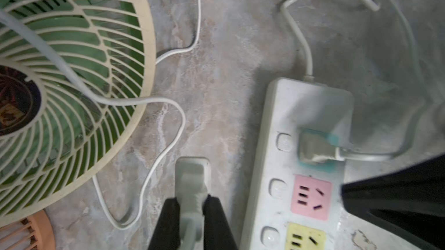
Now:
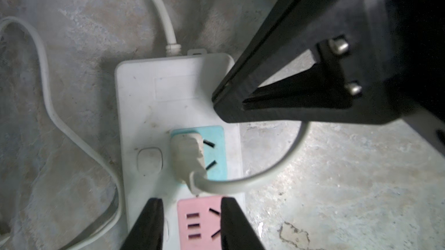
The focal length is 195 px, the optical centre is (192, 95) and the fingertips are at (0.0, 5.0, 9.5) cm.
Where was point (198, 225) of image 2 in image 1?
[306, 196]
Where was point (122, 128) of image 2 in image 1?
[272, 116]
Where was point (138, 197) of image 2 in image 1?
[271, 163]
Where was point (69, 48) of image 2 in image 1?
[235, 59]
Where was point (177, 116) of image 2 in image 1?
[307, 119]
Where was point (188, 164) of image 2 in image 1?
[313, 153]
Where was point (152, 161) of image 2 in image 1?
[287, 143]
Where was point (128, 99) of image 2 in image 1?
[281, 100]
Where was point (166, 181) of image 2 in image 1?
[293, 159]
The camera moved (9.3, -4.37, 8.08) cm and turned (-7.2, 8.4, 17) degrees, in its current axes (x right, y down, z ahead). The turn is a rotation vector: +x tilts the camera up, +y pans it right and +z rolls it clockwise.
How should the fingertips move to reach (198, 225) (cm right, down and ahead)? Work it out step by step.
Same point in image 1: (306, 196)
Lens distortion: small
Corrected for the turn = (306, 196) rotated by (7.2, -8.4, -17) degrees = (285, 132)
Parallax in y = 132 − 225 = -93 px
Pixels from centre = 132 − 95 = 37 px
Depth = (focal length × move down − pixels from centre × move ahead) ÷ parallax = (195 × (-4.37) − 37 × 8.08) ÷ (-93) = (-852.15 − 298.96) ÷ (-93) = -1151.11 ÷ (-93) = 12.4 cm
Right of the camera ≈ 0.4 cm
Down from the camera ≈ 7.8 cm
From the fingertips = (right, down, depth) − fingertips = (0.4, 7.8, 12.4) − (0.0, 5.0, 9.5) = (0.4, 2.8, 2.9) cm
Would the fingertips close on that exact spot? no
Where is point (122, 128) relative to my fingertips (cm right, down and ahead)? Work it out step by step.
Same point in image 1: (272, 116)
Lens distortion: small
Corrected for the turn = (272, 116) rotated by (7.2, -8.4, -17) degrees = (240, 72)
Parallax in x = 240 − 122 = 118 px
Pixels from centre = 240 − 192 = 48 px
Depth = (focal length × move right − pixels from centre × move ahead) ÷ parallax = (195 × 9.3 − 48 × 8.08) ÷ 118 = (1813.5 − 387.84) ÷ 118 = 1425.66 ÷ 118 = 12.1 cm
Right of the camera = (x − centre x) × depth ÷ focal length = (122 − 192) × 12.1 ÷ 195 = -4.3 cm
Down from the camera = (y − centre y) × depth ÷ focal length = (128 − 95) × 12.1 ÷ 195 = 2.0 cm
From the fingertips = (right, down, depth) − fingertips = (-4.3, 2.0, 12.1) − (0.0, 5.0, 9.5) = (-4.3, -3.0, 2.6) cm
Would the fingertips close on that exact spot? no
